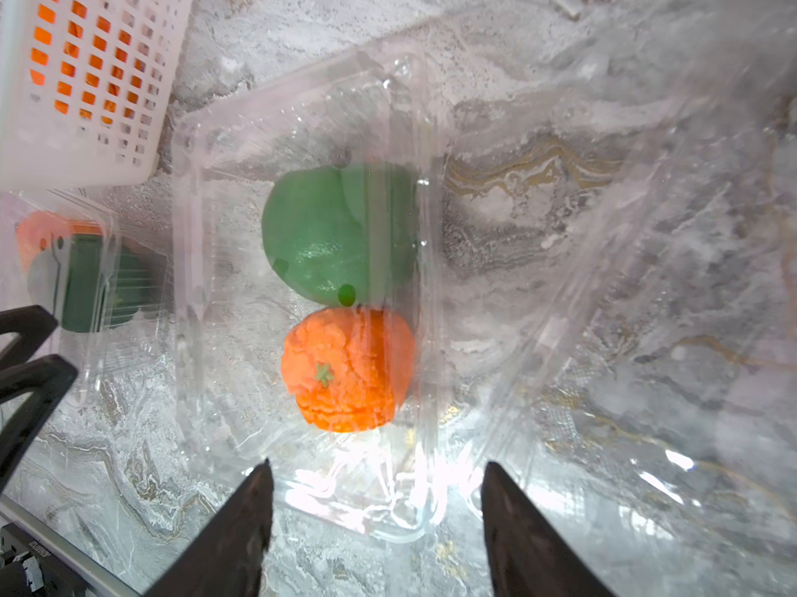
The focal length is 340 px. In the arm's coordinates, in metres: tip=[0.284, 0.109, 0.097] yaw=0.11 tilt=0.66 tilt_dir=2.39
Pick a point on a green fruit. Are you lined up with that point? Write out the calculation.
Green fruit: at (339, 218)
Spot straight below the gripper: (451, 399)
Offset right in the image ≈ -0.032 m
Offset up in the image ≈ 0.079 m
Image right, in the arm's axes = (cos(yaw), sin(yaw)) = (cos(0.11), sin(0.11)) = (0.994, 0.110)
Image up, in the arm's axes = (-sin(yaw), cos(yaw)) = (-0.110, 0.994)
Move = offset right × image right + offset up × image up = -0.032 × (0.994, 0.110) + 0.079 × (-0.110, 0.994) = (-0.040, 0.075) m
Target = tip + move = (0.284, 0.109) + (-0.040, 0.075) = (0.244, 0.184) m
Distance to move = √((-0.040)² + 0.075²) = 0.085 m
Lined up (within 0.02 m)? 0.085 ≥ 0.02, so no
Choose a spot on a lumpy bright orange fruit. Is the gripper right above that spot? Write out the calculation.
Lumpy bright orange fruit: at (349, 350)
Spot straight below the gripper: (451, 399)
Offset right in the image ≈ -0.031 m
Offset up in the image ≈ 0.028 m
Image right, in the arm's axes = (cos(yaw), sin(yaw)) = (cos(0.11), sin(0.11)) = (0.994, 0.110)
Image up, in the arm's axes = (-sin(yaw), cos(yaw)) = (-0.110, 0.994)
Move = offset right × image right + offset up × image up = -0.031 × (0.994, 0.110) + 0.028 × (-0.110, 0.994) = (-0.034, 0.024) m
Target = tip + move = (0.284, 0.109) + (-0.034, 0.024) = (0.250, 0.133) m
Distance to move = √((-0.034)² + 0.024²) = 0.042 m
Lined up (within 0.02 m)? 0.042 ≥ 0.02, so no
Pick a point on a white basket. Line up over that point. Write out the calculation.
White basket: at (32, 82)
Spot straight below the gripper: (451, 399)
Offset right in the image ≈ -0.202 m
Offset up in the image ≈ 0.155 m
Image right, in the arm's axes = (cos(yaw), sin(yaw)) = (cos(0.11), sin(0.11)) = (0.994, 0.110)
Image up, in the arm's axes = (-sin(yaw), cos(yaw)) = (-0.110, 0.994)
Move = offset right × image right + offset up × image up = -0.202 × (0.994, 0.110) + 0.155 × (-0.110, 0.994) = (-0.218, 0.132) m
Target = tip + move = (0.284, 0.109) + (-0.218, 0.132) = (0.066, 0.241) m
Distance to move = √((-0.218)² + 0.132²) = 0.255 m
Lined up to begin with (within 0.02 m)? 0.255 ≥ 0.02, so no
